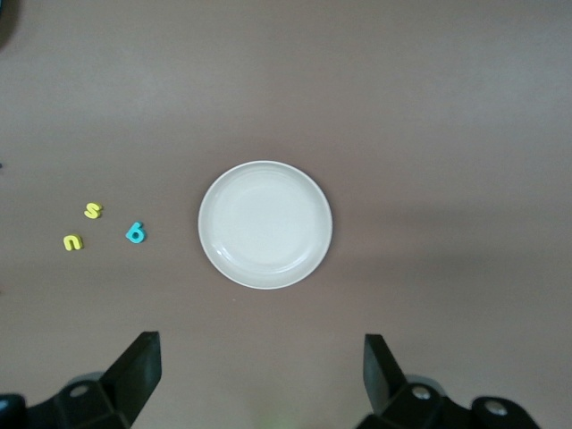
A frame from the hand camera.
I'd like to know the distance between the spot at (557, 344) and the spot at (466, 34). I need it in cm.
Roughly 52.5 cm in a straight line.
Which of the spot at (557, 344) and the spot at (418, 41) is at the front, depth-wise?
That's the spot at (418, 41).
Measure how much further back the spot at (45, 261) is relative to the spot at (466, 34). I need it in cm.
Around 8.6 cm deeper.
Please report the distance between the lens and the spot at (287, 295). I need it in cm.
The depth is 56.7 cm.
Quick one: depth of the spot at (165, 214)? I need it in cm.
Its depth is about 53.9 cm.
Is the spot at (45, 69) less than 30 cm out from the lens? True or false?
false
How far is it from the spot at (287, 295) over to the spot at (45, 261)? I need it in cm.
About 40.0 cm.
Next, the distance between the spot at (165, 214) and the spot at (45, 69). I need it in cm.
They're about 26.5 cm apart.
